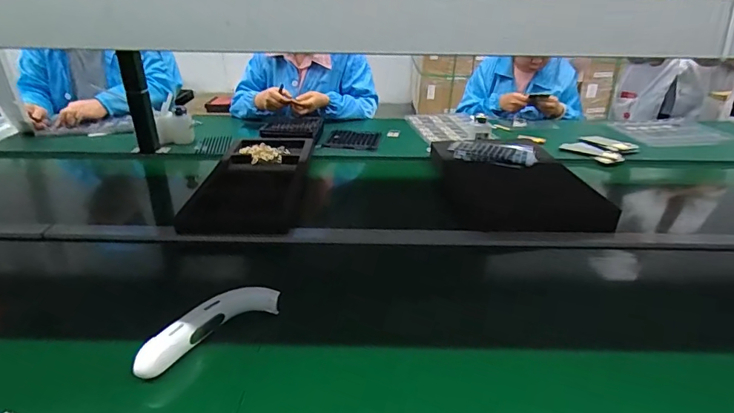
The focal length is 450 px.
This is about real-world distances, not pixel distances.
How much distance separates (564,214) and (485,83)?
824 millimetres

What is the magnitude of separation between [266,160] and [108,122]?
66.3 cm

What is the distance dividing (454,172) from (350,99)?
0.543m

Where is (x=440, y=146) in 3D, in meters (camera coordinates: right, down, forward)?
(0.204, -0.167, 1.238)

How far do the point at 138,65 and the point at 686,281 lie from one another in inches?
78.26

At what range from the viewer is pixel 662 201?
6.189ft

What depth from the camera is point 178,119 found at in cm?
128.9

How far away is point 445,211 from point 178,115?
82.1 centimetres

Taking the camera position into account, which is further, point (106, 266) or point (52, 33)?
point (106, 266)

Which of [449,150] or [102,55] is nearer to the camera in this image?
[449,150]

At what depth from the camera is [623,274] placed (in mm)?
1877

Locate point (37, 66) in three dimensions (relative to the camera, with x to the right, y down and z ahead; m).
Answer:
(-1.109, -0.472, 1.503)

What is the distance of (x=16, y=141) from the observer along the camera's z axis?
4.343 ft

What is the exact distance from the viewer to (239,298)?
63.7 centimetres

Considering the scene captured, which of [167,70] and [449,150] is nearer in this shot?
[449,150]

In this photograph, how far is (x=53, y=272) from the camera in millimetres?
1326

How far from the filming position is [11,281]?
4.215ft

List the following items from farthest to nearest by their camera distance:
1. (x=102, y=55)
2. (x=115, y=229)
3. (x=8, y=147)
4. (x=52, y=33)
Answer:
(x=102, y=55)
(x=8, y=147)
(x=115, y=229)
(x=52, y=33)

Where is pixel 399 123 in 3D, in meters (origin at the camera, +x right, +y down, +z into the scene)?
(0.113, -0.290, 1.555)

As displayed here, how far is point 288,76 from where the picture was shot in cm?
157.9

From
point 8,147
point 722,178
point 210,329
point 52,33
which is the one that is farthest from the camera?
point 722,178

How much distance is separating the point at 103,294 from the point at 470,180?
117.5 cm

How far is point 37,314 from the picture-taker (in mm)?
1340
